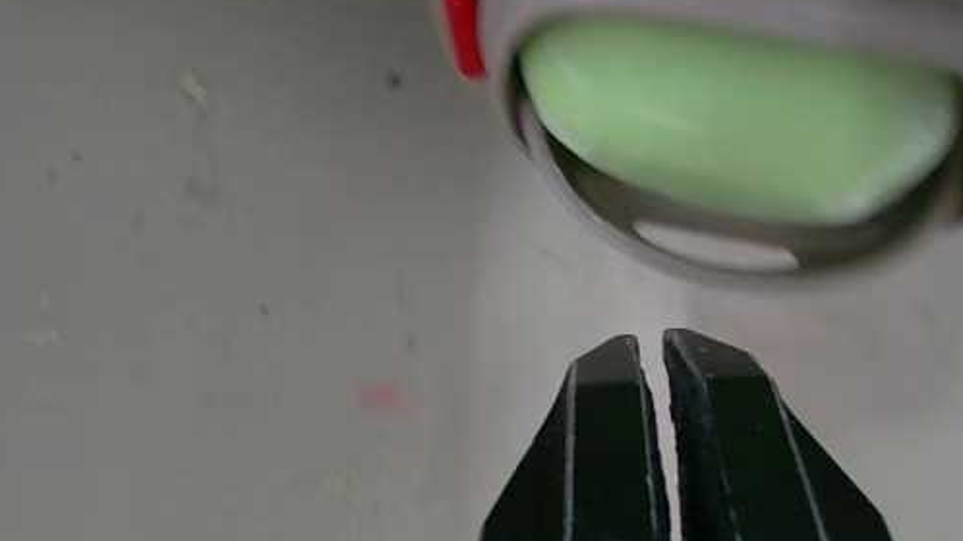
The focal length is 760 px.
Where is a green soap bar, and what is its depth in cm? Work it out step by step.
Pixel: (729, 122)
Endpoints: (526, 88), (940, 160)
Size in pixels = √((940 - 526)² + (160 - 88)²) = 420 px
True size ≈ 4.4 cm
Depth = focal length · true size / size in pixels = 760 · 4.4 / 420 = 8.0 cm
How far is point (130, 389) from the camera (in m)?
0.116
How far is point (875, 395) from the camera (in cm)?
13.2
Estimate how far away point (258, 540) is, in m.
0.117
